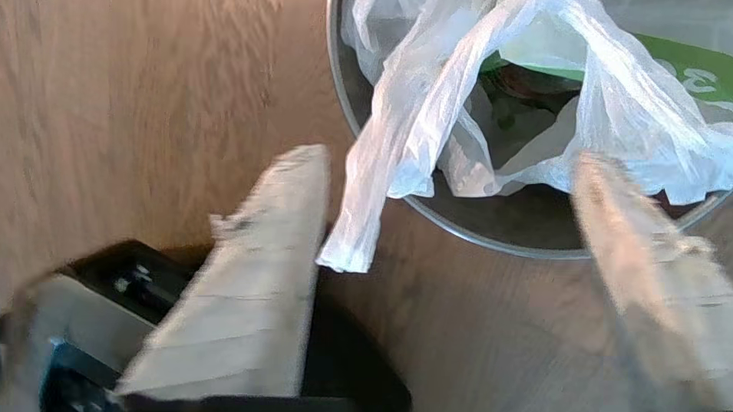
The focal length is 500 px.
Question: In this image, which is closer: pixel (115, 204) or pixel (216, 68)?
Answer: Pixel (216, 68) is closest.

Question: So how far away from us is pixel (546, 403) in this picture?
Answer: I'd say 641 millimeters.

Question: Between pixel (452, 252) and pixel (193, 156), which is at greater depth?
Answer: It's pixel (193, 156).

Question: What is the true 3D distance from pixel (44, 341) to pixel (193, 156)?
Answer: 291 millimeters or so.

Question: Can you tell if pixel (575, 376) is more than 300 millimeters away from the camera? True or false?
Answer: True

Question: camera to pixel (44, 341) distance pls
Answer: Roughly 558 millimeters from the viewpoint.

